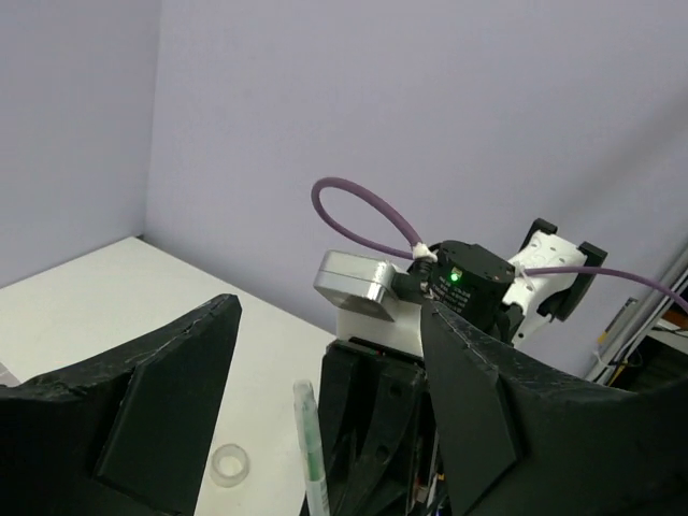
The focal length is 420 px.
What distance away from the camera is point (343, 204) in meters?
0.807

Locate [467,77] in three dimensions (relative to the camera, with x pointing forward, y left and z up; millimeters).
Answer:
(652, -191, 286)

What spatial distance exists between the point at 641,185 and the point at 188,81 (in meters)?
0.809

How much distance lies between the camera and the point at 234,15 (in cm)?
73.9

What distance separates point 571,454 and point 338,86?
29.48 inches

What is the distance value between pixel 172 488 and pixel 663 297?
798 mm

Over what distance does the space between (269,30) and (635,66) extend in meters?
0.569

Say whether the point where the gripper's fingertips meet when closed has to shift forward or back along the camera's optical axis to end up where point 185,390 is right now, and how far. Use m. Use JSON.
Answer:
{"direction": "back", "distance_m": 0.047}

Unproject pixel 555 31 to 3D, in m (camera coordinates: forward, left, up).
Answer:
(0.589, -0.298, 0.325)

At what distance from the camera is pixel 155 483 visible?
0.087 meters

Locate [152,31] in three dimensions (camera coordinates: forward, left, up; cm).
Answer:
(78.2, 36.0, 43.1)

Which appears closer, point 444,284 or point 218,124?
point 444,284

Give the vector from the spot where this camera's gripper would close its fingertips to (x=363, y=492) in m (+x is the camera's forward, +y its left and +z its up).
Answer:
(0.069, -0.016, -0.104)

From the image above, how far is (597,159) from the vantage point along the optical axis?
2.074 ft

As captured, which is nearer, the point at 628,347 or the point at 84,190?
the point at 628,347

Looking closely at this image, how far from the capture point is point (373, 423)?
22.7 centimetres

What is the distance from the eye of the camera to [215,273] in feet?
3.215

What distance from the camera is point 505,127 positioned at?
659 millimetres

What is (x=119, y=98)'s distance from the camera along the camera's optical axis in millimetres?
782

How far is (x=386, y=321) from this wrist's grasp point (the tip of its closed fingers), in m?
0.102

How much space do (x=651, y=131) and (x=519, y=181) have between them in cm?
18.5

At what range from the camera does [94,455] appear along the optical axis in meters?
0.066

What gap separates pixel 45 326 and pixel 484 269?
70.7cm

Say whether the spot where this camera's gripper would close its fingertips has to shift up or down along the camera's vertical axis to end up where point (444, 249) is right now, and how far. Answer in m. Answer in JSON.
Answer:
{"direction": "up", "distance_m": 0.025}

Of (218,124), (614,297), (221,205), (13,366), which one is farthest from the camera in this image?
(221,205)

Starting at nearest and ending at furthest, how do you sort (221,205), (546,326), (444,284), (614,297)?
(444,284)
(614,297)
(546,326)
(221,205)

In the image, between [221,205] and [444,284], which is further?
[221,205]
